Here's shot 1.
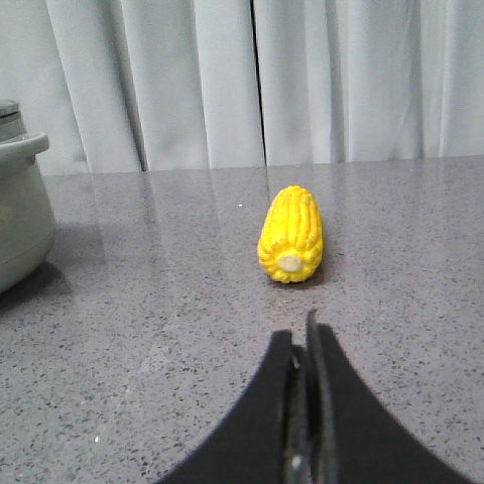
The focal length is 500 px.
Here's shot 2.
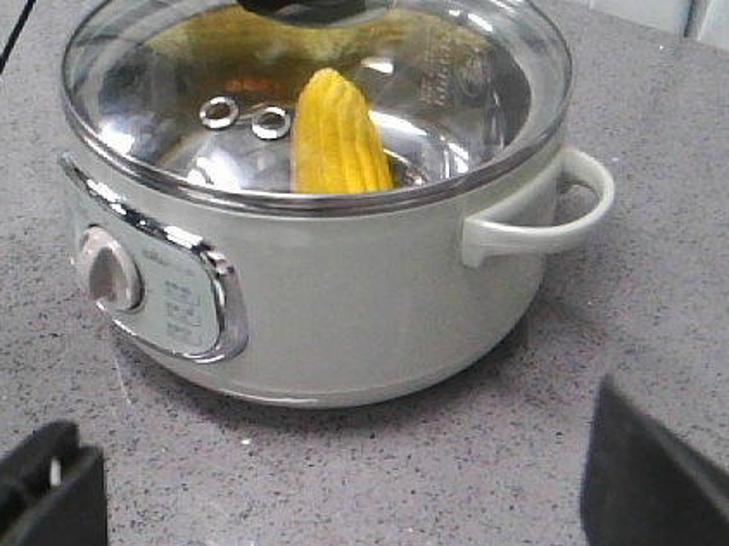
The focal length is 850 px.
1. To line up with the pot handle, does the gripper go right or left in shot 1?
left
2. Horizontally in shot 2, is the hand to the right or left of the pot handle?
left
